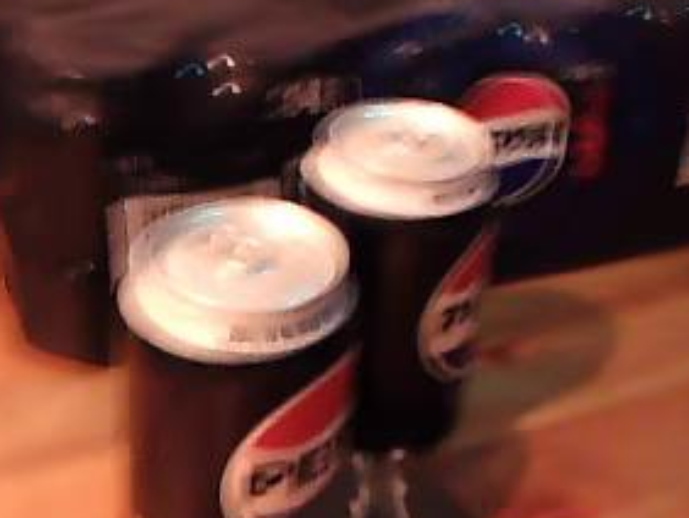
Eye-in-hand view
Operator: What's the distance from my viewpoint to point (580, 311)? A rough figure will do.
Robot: About 48 cm from the camera.
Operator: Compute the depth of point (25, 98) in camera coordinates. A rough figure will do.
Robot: The depth is 39 cm.
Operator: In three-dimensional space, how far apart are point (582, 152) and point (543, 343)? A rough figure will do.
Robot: Estimated: 8 cm.
